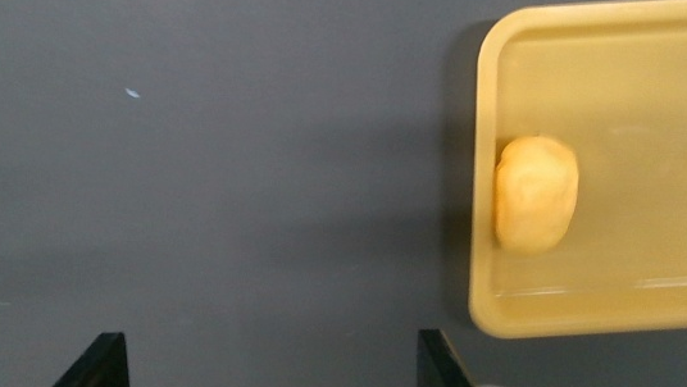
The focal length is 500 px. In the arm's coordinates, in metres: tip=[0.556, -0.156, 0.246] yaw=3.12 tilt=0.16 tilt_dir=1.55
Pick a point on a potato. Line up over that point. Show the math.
Potato: at (536, 173)
Going straight down, the gripper lands at: (291, 178)
Gap right in the image ≈ 0.178 m
Gap up in the image ≈ 0.011 m
Image right, in the arm's axes = (cos(yaw), sin(yaw)) = (cos(3.12), sin(3.12)) = (-1.000, 0.022)
Image up, in the arm's axes = (-sin(yaw), cos(yaw)) = (-0.022, -1.000)
Move = gap right × image right + gap up × image up = 0.178 × (-1.000, 0.022) + 0.011 × (-0.022, -1.000) = (-0.178, -0.007) m
Target = tip + move = (0.556, -0.156) + (-0.178, -0.007) = (0.378, -0.163) m
Distance to move = √((-0.178)² + (-0.007)²) = 0.178 m
Lined up already (within 0.02 m)? 0.178 ≥ 0.02, so no
